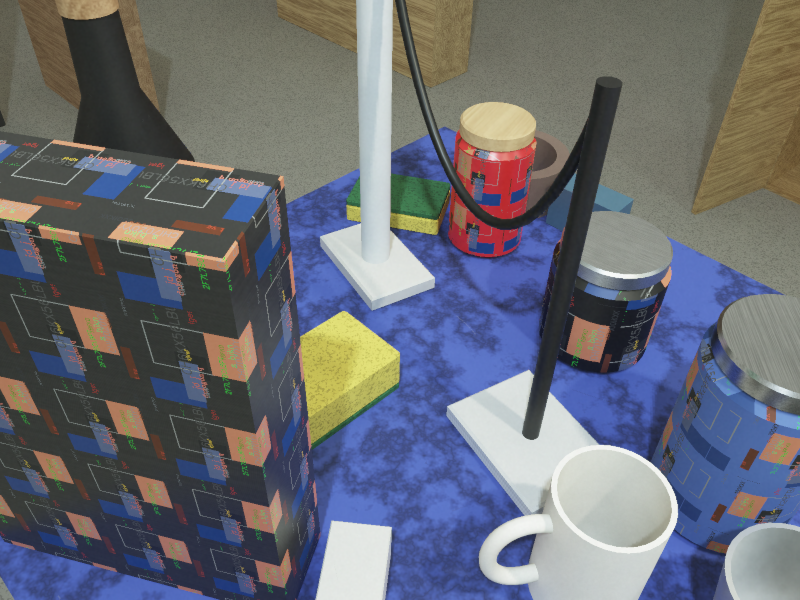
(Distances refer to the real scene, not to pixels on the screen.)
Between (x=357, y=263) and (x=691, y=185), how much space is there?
61.11 inches

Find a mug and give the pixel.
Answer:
(605, 512)

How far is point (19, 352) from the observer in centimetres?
31.5

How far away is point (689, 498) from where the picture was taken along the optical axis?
44.8cm

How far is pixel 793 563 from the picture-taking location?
405 millimetres

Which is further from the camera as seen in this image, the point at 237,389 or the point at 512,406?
the point at 512,406

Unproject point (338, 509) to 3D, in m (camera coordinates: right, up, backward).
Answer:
(-0.041, -0.139, -0.484)

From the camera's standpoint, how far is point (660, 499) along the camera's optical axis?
39.8cm

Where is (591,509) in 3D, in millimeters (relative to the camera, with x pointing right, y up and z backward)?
(118, -129, -448)

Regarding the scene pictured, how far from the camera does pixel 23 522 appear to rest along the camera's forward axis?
43.4cm

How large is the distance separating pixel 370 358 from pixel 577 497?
177mm

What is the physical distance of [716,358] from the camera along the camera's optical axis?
401 millimetres

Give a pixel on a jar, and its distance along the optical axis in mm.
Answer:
[613,292], 522 mm

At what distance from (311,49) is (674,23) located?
4.576 feet

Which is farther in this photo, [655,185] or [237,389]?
[655,185]

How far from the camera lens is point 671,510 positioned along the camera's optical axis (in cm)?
38.0

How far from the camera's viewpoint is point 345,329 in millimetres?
555

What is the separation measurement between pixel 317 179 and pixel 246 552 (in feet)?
5.30

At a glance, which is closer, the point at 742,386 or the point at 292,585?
the point at 742,386
